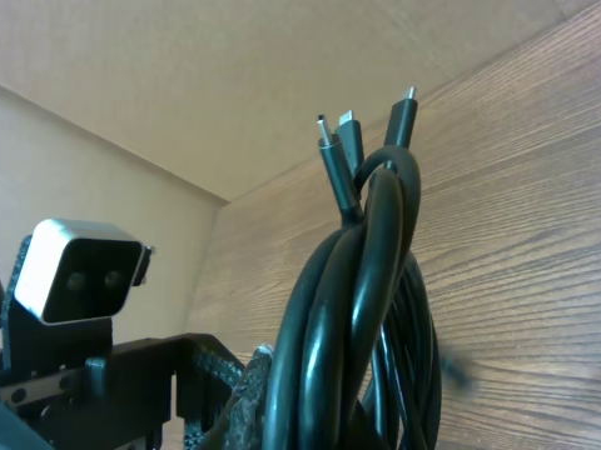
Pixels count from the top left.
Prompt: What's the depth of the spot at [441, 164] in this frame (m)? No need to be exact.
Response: The spot at [441, 164] sits about 0.51 m away.

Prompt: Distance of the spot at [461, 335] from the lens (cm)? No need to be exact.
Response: The spot at [461, 335] sits about 40 cm away.

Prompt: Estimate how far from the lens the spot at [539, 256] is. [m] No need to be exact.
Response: The depth is 0.37 m.

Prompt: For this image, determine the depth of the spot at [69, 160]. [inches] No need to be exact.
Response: It's roughly 37 in from the lens.

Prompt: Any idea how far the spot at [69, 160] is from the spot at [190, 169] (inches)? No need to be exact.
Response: My estimate is 11 in.

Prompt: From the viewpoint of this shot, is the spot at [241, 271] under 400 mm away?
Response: No

